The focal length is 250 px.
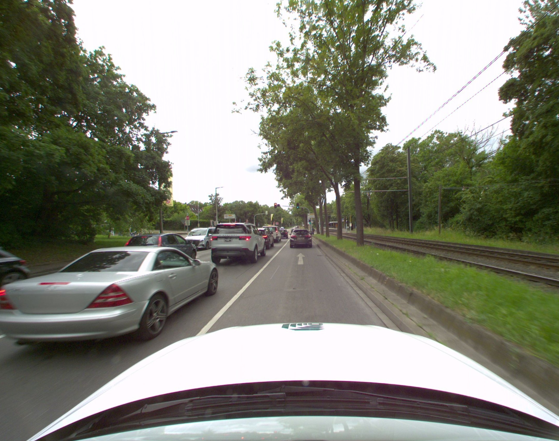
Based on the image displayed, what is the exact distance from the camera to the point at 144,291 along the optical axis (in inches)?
142

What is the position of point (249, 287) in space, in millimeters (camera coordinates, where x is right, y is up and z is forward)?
(-760, -1758, 6676)

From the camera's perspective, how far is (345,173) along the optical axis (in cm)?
1272

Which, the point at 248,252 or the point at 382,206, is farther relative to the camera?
the point at 382,206

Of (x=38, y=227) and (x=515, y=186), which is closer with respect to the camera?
(x=515, y=186)

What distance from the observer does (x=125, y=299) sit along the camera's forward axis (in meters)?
3.36

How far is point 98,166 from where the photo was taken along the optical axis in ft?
45.1

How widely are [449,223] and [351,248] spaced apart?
1924 cm

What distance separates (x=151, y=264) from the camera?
4.02 m

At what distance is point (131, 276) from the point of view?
3.40 metres

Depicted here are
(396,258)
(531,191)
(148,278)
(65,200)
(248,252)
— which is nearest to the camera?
(148,278)

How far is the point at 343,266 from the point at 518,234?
61.2 feet

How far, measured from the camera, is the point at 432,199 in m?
29.2

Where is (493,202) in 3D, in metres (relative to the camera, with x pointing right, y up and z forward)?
(17.30, 1.46, 19.05)

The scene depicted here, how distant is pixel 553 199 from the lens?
14.5 meters

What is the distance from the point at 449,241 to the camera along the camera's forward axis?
18.5 m

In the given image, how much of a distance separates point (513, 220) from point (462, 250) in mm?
6975

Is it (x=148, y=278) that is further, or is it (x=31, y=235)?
(x=31, y=235)

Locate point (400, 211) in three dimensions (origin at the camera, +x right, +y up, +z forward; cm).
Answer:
(1997, 148, 4016)

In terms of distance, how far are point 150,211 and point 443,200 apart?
97.3 ft

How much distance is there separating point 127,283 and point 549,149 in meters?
18.4

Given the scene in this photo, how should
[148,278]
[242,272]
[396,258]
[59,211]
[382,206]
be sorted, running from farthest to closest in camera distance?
[382,206], [59,211], [242,272], [396,258], [148,278]

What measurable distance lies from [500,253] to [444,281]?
38.8ft
